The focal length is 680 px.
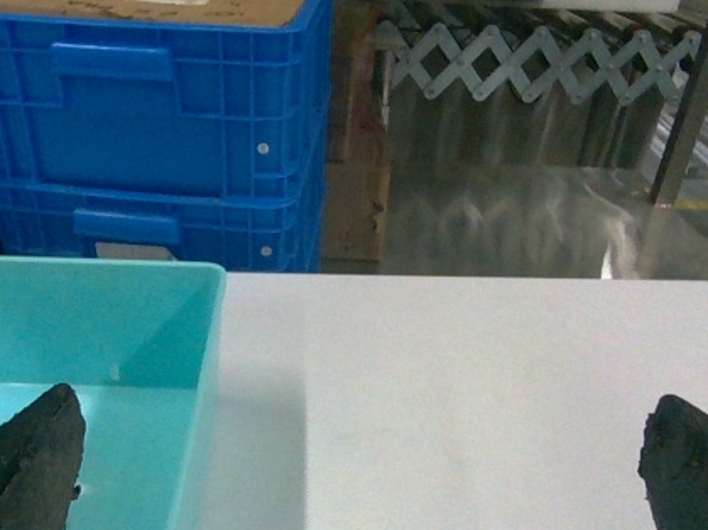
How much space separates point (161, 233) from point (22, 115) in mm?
166

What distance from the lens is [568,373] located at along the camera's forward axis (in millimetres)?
529

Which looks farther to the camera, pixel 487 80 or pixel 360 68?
pixel 487 80

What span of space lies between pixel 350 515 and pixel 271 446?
0.070 m

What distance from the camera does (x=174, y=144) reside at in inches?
24.09

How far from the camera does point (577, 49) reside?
1528 millimetres

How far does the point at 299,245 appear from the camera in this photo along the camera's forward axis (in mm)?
728

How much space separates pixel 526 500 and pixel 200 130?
404 mm

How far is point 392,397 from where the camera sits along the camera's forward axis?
1.594ft

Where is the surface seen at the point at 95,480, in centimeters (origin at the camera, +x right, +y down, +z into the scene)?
(-15.3, 12.8, 39.0)

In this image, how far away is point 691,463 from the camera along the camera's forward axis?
9.3cm

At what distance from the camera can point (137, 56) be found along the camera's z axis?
0.555 m

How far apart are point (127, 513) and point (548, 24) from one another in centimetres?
145.7

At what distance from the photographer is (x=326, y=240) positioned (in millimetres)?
1132

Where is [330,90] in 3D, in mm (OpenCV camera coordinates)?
(-34, -236, 915)

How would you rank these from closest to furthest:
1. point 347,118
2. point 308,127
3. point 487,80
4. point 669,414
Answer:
point 669,414, point 308,127, point 347,118, point 487,80

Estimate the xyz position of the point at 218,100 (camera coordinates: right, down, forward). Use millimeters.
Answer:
(-120, -145, 589)

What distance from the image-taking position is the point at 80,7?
2.136 feet

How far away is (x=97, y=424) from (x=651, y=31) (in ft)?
5.019

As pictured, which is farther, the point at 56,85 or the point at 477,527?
the point at 56,85

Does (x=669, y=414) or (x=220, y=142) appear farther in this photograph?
(x=220, y=142)

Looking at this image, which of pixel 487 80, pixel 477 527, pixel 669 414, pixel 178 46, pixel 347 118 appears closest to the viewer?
pixel 669 414

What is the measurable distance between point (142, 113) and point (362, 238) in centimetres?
58.0
